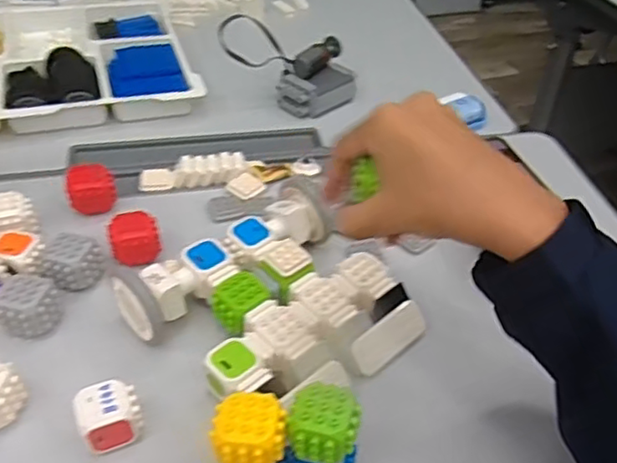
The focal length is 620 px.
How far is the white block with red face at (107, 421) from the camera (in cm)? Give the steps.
Endpoints: (98, 383), (120, 449)
Real span ≈ 4.2 cm
Span in pixels = √((120 − 98)² + (449 − 383)²) = 70 px
Distance = focal length × real span / span in pixels = 620 × 4.2 / 70 = 37.2 cm
